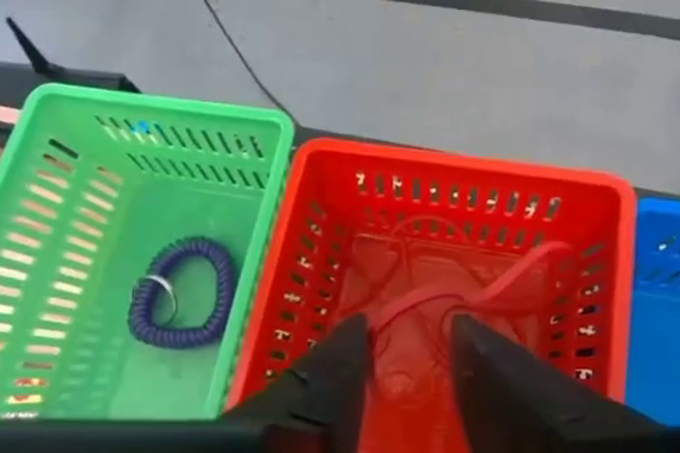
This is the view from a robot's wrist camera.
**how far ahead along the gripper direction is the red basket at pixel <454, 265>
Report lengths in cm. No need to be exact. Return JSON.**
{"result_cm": 9}

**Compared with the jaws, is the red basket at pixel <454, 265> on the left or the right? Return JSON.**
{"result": "right"}

